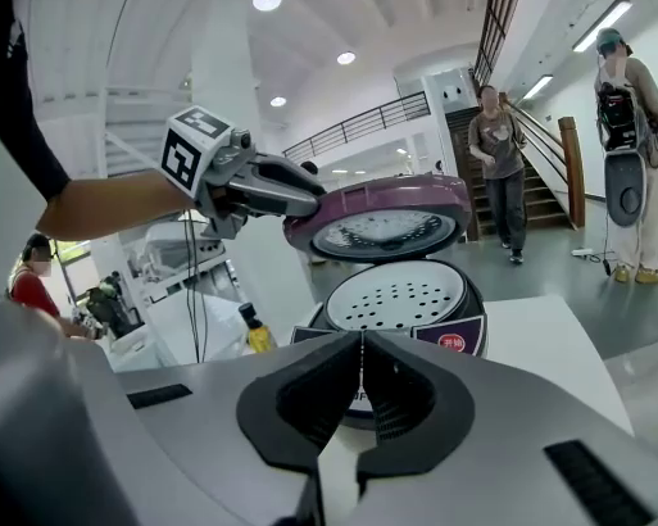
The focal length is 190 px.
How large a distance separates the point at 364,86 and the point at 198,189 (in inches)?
290.42

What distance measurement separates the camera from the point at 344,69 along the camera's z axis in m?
4.683

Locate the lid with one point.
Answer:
[386,218]

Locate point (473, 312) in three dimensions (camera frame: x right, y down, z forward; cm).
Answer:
(18.2, 6.9, 20.6)

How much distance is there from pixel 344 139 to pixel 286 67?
3025mm

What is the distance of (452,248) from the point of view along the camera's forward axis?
1958 millimetres

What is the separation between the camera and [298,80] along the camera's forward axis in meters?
4.947

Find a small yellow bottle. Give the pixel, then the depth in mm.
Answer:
(254, 330), 416 mm

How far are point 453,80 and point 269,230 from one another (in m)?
7.498

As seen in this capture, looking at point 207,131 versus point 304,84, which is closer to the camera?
point 207,131

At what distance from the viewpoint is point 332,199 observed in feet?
0.716

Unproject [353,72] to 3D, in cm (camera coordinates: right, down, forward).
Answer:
(54.6, -628.0, 464.3)

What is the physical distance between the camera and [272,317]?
916 mm

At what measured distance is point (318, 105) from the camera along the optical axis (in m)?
5.662

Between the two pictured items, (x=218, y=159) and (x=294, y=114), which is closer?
(x=218, y=159)

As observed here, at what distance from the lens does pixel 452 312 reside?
207 millimetres

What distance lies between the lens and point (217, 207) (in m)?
0.209

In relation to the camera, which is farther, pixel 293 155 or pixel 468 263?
pixel 293 155

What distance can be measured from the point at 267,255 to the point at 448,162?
2.077m
